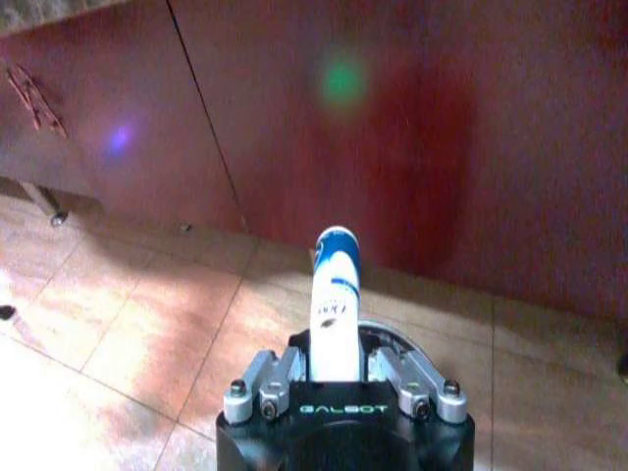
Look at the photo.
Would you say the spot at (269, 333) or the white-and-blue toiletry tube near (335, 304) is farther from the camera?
the spot at (269, 333)
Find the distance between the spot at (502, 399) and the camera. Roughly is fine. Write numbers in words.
five hundred eighty-four millimetres
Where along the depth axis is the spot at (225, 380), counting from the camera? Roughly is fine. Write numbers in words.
seven hundred twenty-five millimetres
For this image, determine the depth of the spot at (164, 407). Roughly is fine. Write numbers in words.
seven hundred nine millimetres
